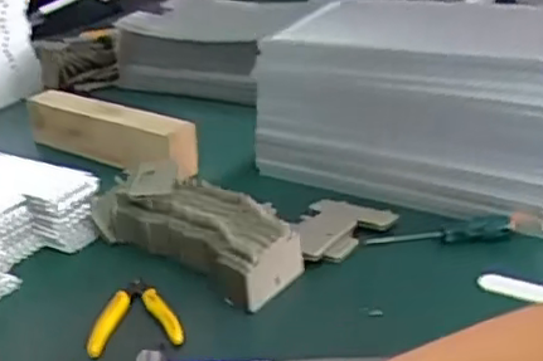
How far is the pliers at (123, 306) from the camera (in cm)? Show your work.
Edge pixels: (86, 339), (185, 339)
Actual span across the view ≈ 8.7 cm
Span in the image = 185 − 86 = 99 px
Focal length ≈ 770 px
Depth = focal length × actual span ÷ span in the image = 770 × 8.7 ÷ 99 = 67.7 cm
